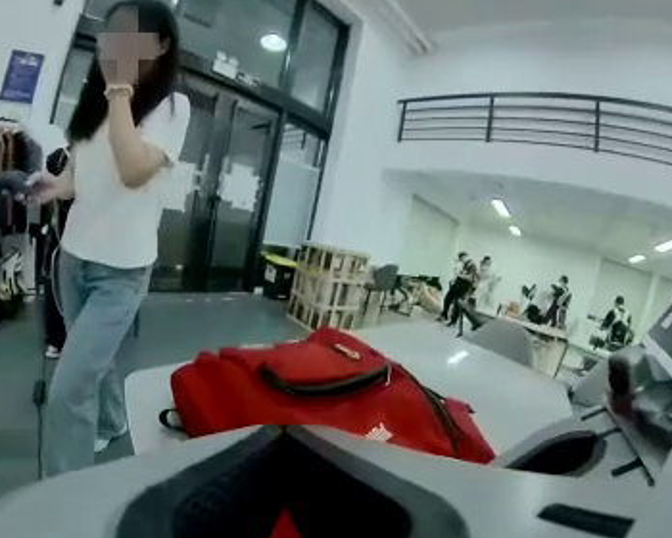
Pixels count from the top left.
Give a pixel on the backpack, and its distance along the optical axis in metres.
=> x=319, y=381, 0.31 meters
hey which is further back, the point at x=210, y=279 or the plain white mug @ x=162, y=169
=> not in this picture
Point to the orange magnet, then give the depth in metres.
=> not visible
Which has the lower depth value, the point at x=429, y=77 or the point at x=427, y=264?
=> the point at x=429, y=77
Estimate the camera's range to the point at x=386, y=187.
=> roughly 5.19 meters
